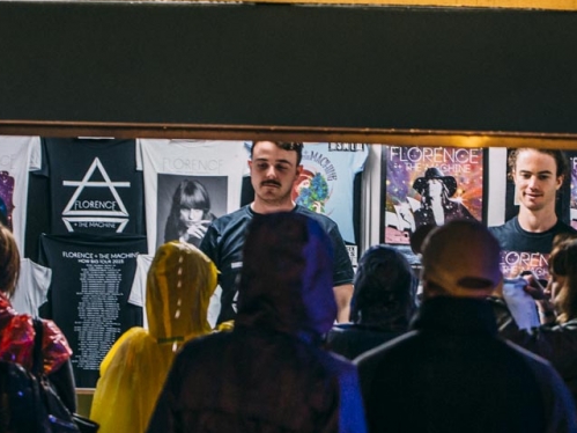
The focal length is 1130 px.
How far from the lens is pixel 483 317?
3819 mm

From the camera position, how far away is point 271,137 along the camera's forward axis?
18.7 feet

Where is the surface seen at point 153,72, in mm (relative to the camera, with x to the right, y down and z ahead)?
(-706, -751, 5880)

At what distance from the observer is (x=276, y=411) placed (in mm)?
3502

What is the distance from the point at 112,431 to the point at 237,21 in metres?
2.39

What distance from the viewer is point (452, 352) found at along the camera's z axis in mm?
3759

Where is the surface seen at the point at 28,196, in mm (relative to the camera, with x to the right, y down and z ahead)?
(-1581, -123, 6885)

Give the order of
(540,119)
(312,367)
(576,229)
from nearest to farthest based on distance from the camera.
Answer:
(312,367), (540,119), (576,229)

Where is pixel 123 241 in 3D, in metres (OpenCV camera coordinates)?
(-1.01, 0.15, 6.91)

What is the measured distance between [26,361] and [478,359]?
202 centimetres

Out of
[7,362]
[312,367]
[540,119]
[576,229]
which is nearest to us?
[312,367]

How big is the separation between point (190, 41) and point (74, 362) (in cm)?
213

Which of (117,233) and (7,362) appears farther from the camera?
(117,233)

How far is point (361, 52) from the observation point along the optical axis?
6.07 meters

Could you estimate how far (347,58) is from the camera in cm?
602

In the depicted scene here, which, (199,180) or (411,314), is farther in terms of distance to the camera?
(199,180)

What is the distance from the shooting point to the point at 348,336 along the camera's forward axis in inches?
194

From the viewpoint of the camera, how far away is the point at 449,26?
6347 millimetres

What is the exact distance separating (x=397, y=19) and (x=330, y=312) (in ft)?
10.0

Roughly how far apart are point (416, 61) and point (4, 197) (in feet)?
8.75

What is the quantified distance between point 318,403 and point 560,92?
2963 mm

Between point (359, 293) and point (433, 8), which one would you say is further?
point (433, 8)

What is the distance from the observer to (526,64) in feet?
19.8
